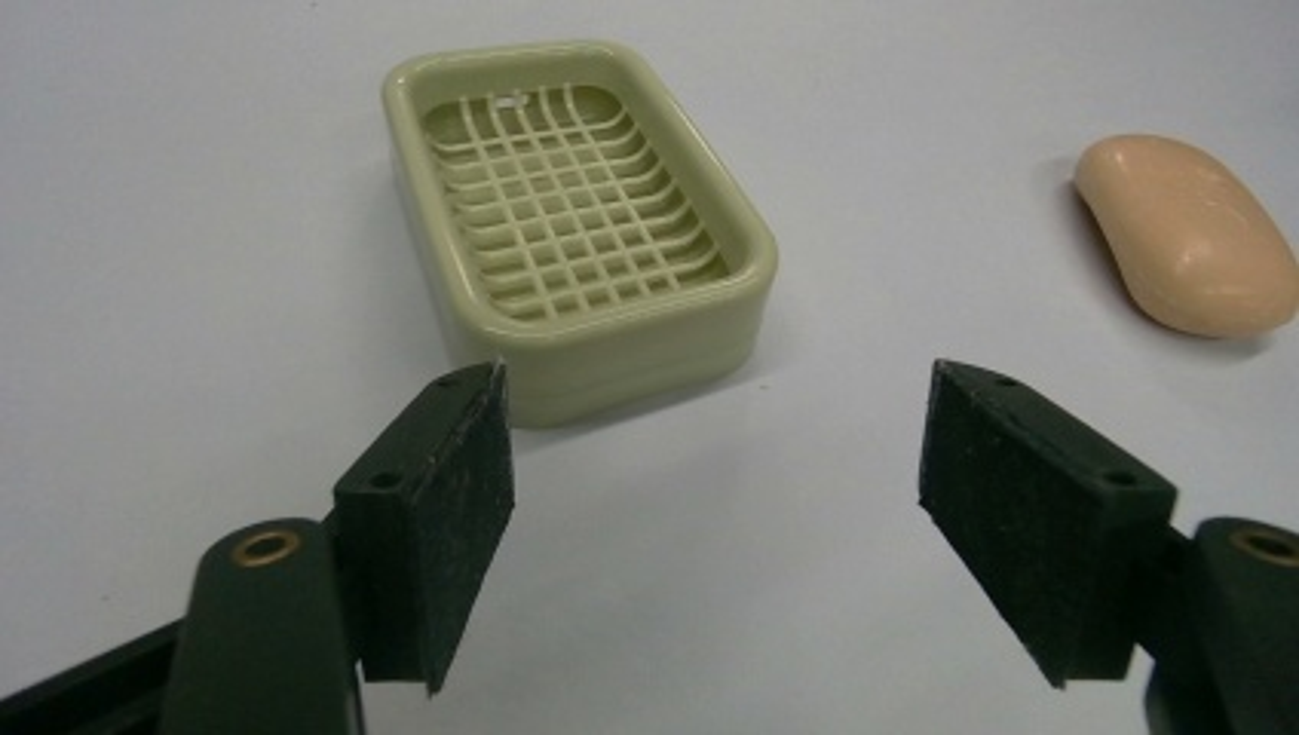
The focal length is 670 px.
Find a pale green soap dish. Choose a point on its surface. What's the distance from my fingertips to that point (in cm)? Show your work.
Where the fingertips would meet: pixel (710, 405), depth ≈ 11.2 cm
Pale green soap dish: pixel (598, 249), depth ≈ 19.2 cm
Ahead = object depth − fingertip depth = 19.2 − 11.2 = 8.0 cm
Right of the fingertips ≈ -2.4 cm
Down from the fingertips ≈ -4.0 cm
Distance = √(ahead² + right² + down²) = √(8.0² + (-2.4)² + (-4.0)²) = 9.3 cm
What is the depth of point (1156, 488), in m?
0.066
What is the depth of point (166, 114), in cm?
22.4
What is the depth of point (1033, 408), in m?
0.083
